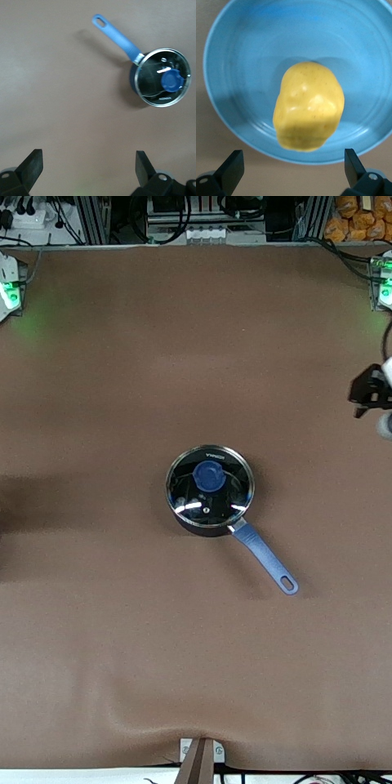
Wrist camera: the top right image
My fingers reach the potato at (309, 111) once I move 1.4 cm right, 4.3 cm up and 1.3 cm back.
